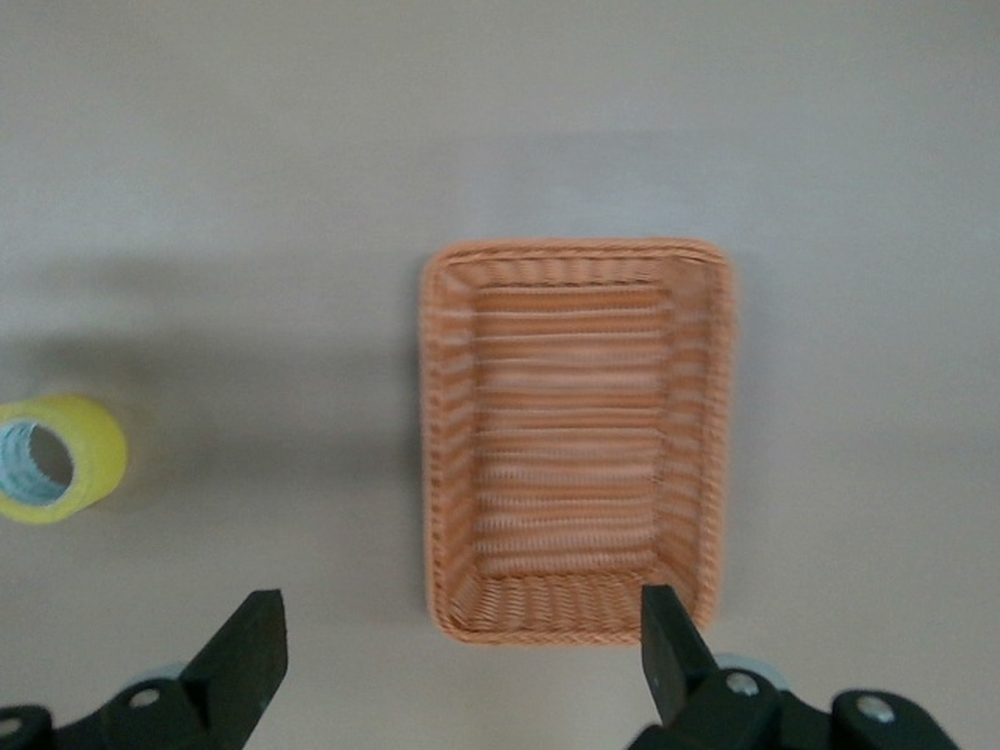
**left or right: which way does the tape go to reach the basket located at (574, 355)?
A: right
B: left**
A

**width of the basket located at (574, 355) less than 40 cm?
A: Yes
B: No**
A

